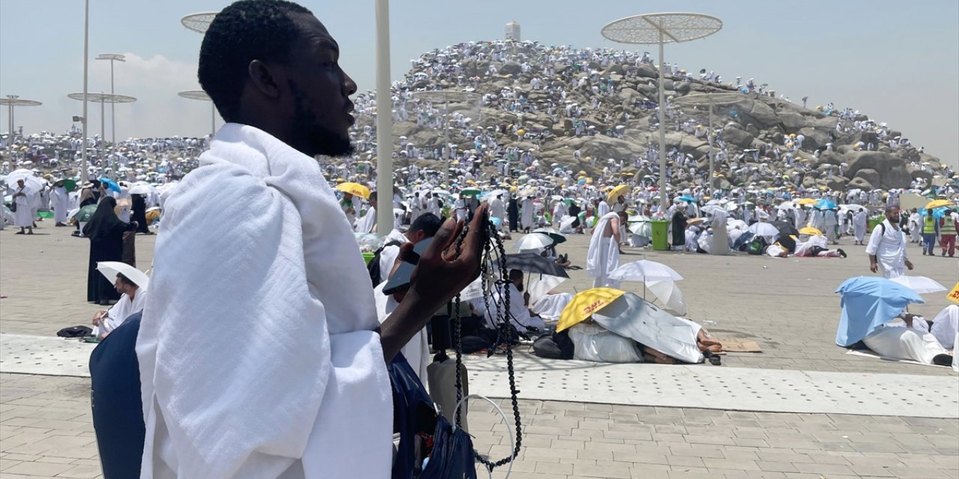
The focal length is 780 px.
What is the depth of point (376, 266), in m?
5.04
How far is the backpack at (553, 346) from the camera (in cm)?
719.9
